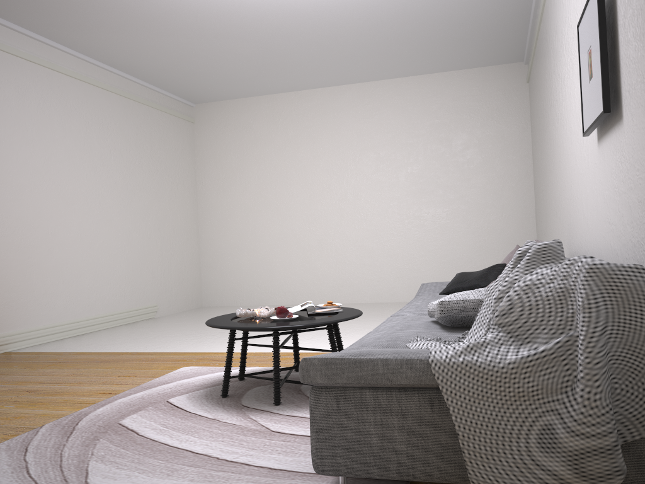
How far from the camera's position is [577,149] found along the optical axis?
11.7 ft

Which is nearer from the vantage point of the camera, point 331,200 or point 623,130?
point 623,130

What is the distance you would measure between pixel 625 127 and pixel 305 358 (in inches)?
62.2

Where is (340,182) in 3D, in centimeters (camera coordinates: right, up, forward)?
(-6, 89, 824)

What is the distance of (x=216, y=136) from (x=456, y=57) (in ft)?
12.6

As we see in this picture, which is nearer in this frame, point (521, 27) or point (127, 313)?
point (521, 27)

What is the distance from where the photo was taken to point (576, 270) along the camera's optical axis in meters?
1.63

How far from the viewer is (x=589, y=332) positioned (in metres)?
1.51

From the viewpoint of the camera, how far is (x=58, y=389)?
3670 mm

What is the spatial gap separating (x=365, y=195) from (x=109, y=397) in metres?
5.32

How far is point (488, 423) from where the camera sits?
1.61 metres

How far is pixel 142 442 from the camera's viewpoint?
2.50m

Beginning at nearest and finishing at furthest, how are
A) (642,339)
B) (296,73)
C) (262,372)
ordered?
(642,339)
(262,372)
(296,73)

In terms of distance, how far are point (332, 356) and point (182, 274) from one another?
22.9ft

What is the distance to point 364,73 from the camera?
303 inches

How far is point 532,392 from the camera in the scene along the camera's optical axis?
62.3 inches

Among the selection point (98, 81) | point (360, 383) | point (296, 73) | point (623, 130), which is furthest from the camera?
point (296, 73)

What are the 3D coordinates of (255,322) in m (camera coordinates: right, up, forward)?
(-0.51, -0.46, 3.20)

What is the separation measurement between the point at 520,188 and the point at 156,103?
5.21 m

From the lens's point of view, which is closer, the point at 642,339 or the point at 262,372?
the point at 642,339

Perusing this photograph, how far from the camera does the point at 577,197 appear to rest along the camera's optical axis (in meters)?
3.66

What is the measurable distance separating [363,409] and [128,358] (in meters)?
3.46

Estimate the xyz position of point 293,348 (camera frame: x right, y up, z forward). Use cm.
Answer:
(-31, -64, 336)
